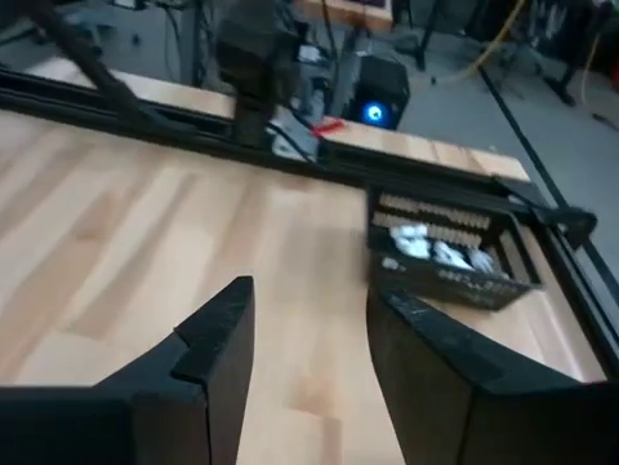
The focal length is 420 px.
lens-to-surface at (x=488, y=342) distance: 7 centimetres.
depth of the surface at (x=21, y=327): 29 centimetres.
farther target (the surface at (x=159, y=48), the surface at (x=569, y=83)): The surface at (x=569, y=83).
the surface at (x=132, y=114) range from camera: 50 centimetres.
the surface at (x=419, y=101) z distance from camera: 312 centimetres.
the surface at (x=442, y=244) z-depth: 45 centimetres.
